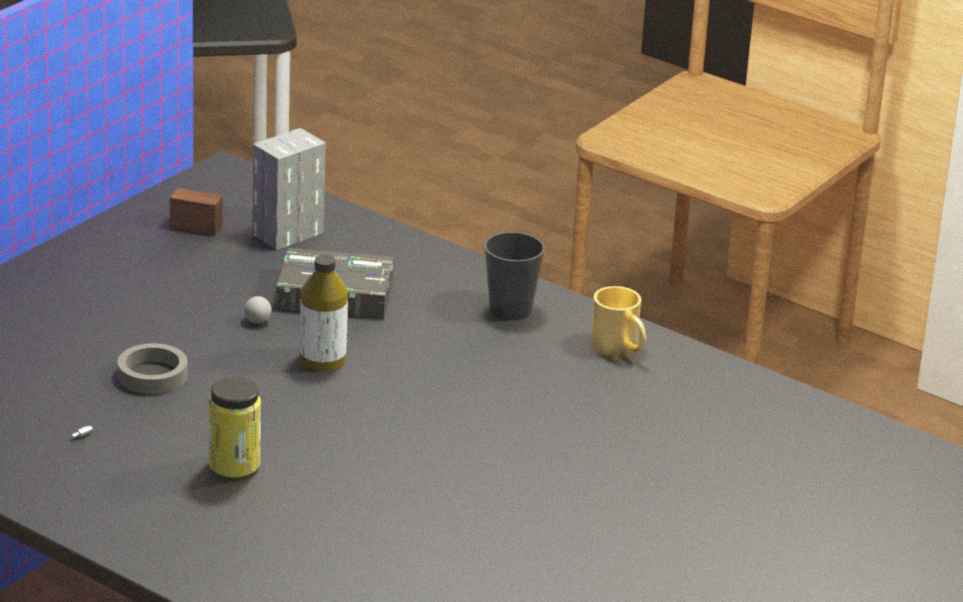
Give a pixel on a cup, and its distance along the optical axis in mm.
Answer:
(512, 273), 4208 mm

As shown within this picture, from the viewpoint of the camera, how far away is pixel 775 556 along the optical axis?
376.2 cm

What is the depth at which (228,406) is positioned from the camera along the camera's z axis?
3801mm

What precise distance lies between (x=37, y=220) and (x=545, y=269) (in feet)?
4.973

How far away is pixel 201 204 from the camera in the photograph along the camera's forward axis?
4.420 m

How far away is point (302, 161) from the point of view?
4370mm

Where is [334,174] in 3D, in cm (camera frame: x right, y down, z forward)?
(-31.1, -26.8, 606.9)

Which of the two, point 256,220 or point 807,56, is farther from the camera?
point 807,56

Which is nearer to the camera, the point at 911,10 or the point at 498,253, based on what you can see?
the point at 498,253

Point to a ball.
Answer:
(257, 310)

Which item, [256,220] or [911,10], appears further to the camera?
[911,10]

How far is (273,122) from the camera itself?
20.562ft

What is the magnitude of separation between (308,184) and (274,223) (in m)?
0.078

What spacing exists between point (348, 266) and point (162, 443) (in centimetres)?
50.4

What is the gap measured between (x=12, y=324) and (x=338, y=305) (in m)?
0.495

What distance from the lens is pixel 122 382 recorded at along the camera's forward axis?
4050 millimetres

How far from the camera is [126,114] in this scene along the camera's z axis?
15.016 feet

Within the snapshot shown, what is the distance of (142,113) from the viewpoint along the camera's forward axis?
4.611 m

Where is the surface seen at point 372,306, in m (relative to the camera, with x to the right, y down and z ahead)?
(-0.162, 0.008, 4.238)
